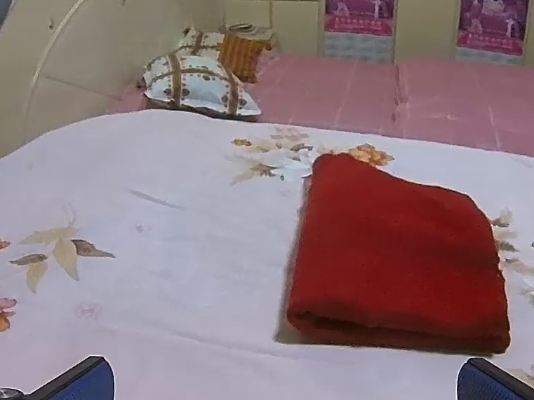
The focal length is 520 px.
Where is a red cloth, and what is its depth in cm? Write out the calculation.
Position in the image: (395, 263)
Opposite edges: (294, 246), (499, 259)
Apparent span = sqrt((499 - 294)^2 + (259 - 246)^2) = 205 px
Actual span: about 21.3 cm
Distance from the camera = focal length * actual span / apparent span = 520 * 21.3 / 205 = 54.0 cm
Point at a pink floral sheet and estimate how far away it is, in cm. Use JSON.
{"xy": [161, 235], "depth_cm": 60.8}
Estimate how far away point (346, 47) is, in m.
2.78
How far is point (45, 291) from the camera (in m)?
0.51
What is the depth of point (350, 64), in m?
2.28
